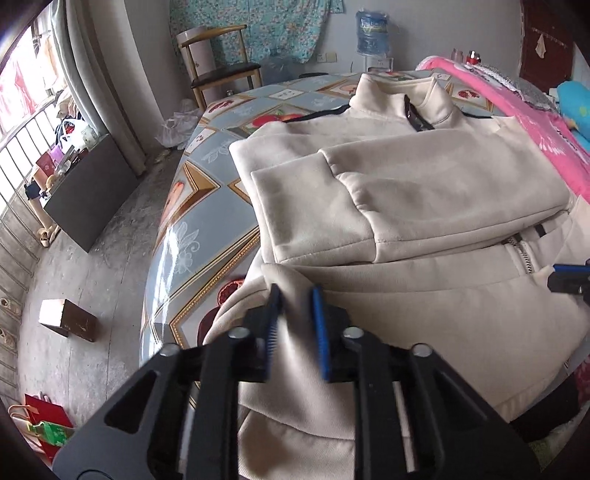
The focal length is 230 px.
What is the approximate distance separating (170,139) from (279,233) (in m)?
1.53

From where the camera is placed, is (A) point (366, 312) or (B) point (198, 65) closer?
(A) point (366, 312)

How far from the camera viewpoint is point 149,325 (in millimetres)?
158

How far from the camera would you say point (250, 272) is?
6.19 inches

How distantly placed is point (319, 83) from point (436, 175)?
1.272ft

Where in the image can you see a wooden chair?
(221,66)

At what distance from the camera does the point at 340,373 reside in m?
0.06

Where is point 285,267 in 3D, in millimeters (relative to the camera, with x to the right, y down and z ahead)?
(-6, 18, 125)

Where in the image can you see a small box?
[68, 321]

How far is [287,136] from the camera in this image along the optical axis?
244mm

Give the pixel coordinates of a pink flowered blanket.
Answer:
(534, 125)

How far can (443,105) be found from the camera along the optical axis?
26.7cm

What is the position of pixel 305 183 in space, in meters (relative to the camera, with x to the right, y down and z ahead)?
(0.007, -0.042, 0.182)

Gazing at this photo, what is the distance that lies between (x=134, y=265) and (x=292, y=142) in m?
0.93

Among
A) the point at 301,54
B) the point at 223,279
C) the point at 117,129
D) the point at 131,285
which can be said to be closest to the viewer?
the point at 223,279

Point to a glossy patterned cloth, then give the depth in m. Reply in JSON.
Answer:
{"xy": [195, 229], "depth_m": 0.205}

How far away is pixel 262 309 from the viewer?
0.10 meters

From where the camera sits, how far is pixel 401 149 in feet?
0.70

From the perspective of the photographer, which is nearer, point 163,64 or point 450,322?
point 450,322

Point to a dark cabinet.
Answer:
[88,192]

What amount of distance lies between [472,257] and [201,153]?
35.0cm

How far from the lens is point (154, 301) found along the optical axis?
0.17 m

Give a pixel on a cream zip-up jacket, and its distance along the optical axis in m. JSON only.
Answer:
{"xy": [423, 192], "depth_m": 0.172}
